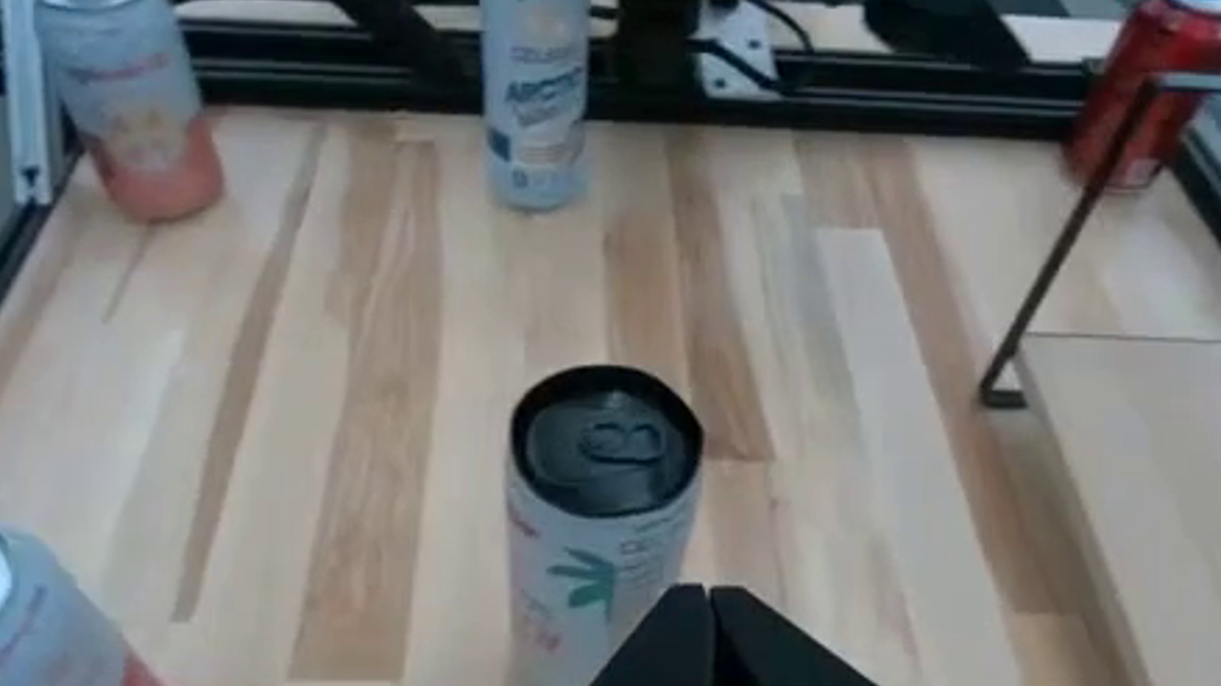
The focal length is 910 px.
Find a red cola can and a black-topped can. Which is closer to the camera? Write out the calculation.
Red cola can: at (1186, 23), depth ≈ 51.8 cm
Black-topped can: at (603, 436), depth ≈ 25.3 cm
Depths: 25.3 < 51.8
Answer: black-topped can
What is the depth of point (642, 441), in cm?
25.3
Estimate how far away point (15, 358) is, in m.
0.45
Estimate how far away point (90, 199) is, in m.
0.53
